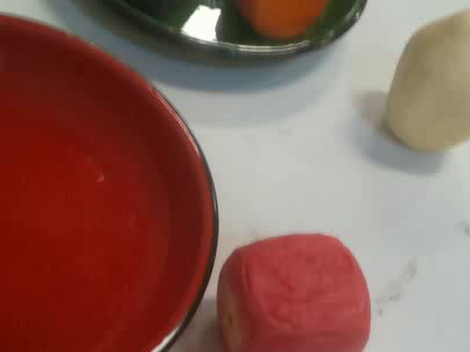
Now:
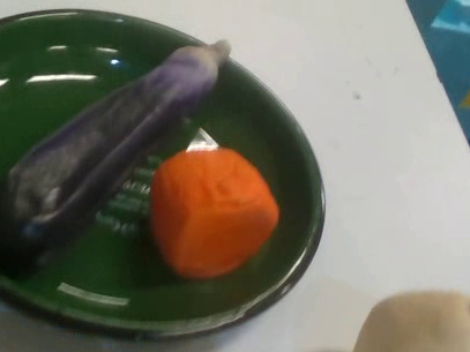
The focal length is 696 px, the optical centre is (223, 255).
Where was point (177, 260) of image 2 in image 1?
[256, 15]
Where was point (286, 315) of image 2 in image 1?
[340, 66]
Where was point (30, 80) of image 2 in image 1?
out of view
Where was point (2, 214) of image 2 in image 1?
out of view
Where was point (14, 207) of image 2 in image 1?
out of view
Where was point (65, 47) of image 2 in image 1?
out of view
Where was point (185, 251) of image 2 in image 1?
[262, 6]
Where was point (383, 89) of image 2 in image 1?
out of view
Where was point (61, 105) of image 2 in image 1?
out of view
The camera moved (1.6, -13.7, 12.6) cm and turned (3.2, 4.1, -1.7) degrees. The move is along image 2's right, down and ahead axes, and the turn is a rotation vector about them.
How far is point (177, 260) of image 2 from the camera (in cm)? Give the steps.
Same point in image 1: (256, 15)
Lens distortion: small
With the camera's turn undone = (256, 15) rotated by (-3.2, -4.1, 1.7) degrees = (212, 58)
Shift in y = 58 − 260 = -202 px
Pixels from centre = 58 − 255 = -197 px
Depth = (focal length × move down − pixels from centre × move ahead) ÷ shift = (696 × (-13.7) − (-197) × 12.6) ÷ (-202) = (-9535.2 − (-2482.2)) ÷ (-202) = -7053 ÷ (-202) = 34.9 cm
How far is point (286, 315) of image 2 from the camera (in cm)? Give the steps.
Same point in image 1: (340, 66)
Lens distortion: small
With the camera's turn undone = (340, 66) rotated by (-3.2, -4.1, 1.7) degrees = (293, 111)
Shift in y = 111 − 315 = -204 px
Pixels from centre = 111 − 255 = -144 px
Depth = (focal length × move down − pixels from centre × move ahead) ÷ shift = (696 × (-13.7) − (-144) × 12.6) ÷ (-204) = (-9535.2 − (-1814.4)) ÷ (-204) = -7720.8 ÷ (-204) = 37.8 cm
